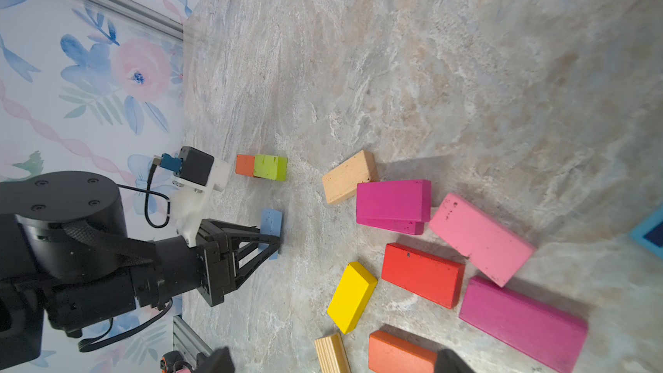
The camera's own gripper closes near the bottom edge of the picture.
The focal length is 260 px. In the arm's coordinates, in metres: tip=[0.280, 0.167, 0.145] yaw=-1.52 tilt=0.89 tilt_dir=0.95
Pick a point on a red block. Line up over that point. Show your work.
Red block: pixel (425, 274)
Where the gripper would land: (460, 300)
Gap right in the image ≈ -0.025 m
Gap up in the image ≈ 0.013 m
Image right, in the arm's axes = (cos(yaw), sin(yaw)) = (cos(-1.52), sin(-1.52)) = (0.051, -0.999)
Image up, in the arm's axes = (-sin(yaw), cos(yaw)) = (0.999, 0.051)
Move = gap right × image right + gap up × image up = -0.025 × (0.051, -0.999) + 0.013 × (0.999, 0.051) = (0.012, 0.026) m
Goal = tip + move = (0.280, 0.167) + (0.012, 0.026) = (0.292, 0.193) m
Distance to move = √(0.012² + 0.026²) = 0.029 m
Lined up already (within 0.02 m)? 0.029 ≥ 0.02, so no
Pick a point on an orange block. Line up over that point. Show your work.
Orange block: pixel (402, 361)
Where the gripper would land: (460, 300)
Gap right in the image ≈ -0.048 m
Gap up in the image ≈ -0.056 m
Image right, in the arm's axes = (cos(yaw), sin(yaw)) = (cos(-1.52), sin(-1.52)) = (0.051, -0.999)
Image up, in the arm's axes = (-sin(yaw), cos(yaw)) = (0.999, 0.051)
Move = gap right × image right + gap up × image up = -0.048 × (0.051, -0.999) + (-0.056) × (0.999, 0.051) = (-0.058, 0.045) m
Goal = tip + move = (0.280, 0.167) + (-0.058, 0.045) = (0.222, 0.212) m
Distance to move = √((-0.058)² + 0.045²) = 0.073 m
Lined up already (within 0.02 m)? 0.073 ≥ 0.02, so no
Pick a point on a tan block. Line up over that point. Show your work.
Tan block: pixel (358, 171)
Where the gripper would land: (460, 300)
Gap right in the image ≈ -0.090 m
Gap up in the image ≈ 0.097 m
Image right, in the arm's axes = (cos(yaw), sin(yaw)) = (cos(-1.52), sin(-1.52)) = (0.051, -0.999)
Image up, in the arm's axes = (-sin(yaw), cos(yaw)) = (0.999, 0.051)
Move = gap right × image right + gap up × image up = -0.090 × (0.051, -0.999) + 0.097 × (0.999, 0.051) = (0.092, 0.095) m
Goal = tip + move = (0.280, 0.167) + (0.092, 0.095) = (0.372, 0.262) m
Distance to move = √(0.092² + 0.095²) = 0.132 m
Lined up already (within 0.02 m)? 0.132 ≥ 0.02, so no
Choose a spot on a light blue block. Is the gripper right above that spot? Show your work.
Light blue block: pixel (270, 216)
Where the gripper would land: (460, 300)
Gap right in the image ≈ -0.247 m
Gap up in the image ≈ 0.061 m
Image right, in the arm's axes = (cos(yaw), sin(yaw)) = (cos(-1.52), sin(-1.52)) = (0.051, -0.999)
Image up, in the arm's axes = (-sin(yaw), cos(yaw)) = (0.999, 0.051)
Move = gap right × image right + gap up × image up = -0.247 × (0.051, -0.999) + 0.061 × (0.999, 0.051) = (0.048, 0.250) m
Goal = tip + move = (0.280, 0.167) + (0.048, 0.250) = (0.328, 0.417) m
Distance to move = √(0.048² + 0.250²) = 0.255 m
Lined up (within 0.02 m)? 0.255 ≥ 0.02, so no
